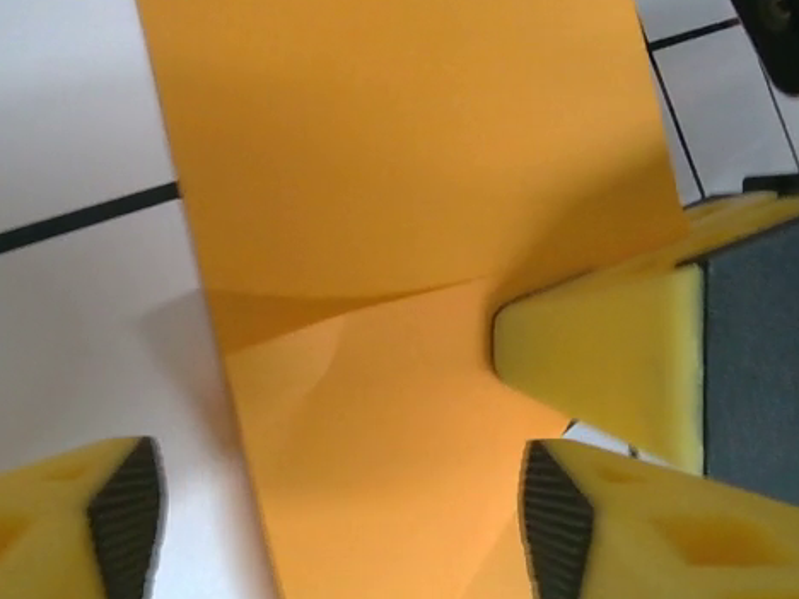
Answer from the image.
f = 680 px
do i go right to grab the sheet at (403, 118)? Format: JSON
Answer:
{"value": true}
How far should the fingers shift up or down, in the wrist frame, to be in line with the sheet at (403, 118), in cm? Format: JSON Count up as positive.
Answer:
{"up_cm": 2.9}
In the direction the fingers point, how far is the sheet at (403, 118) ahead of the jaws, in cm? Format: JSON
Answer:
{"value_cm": 6.7}
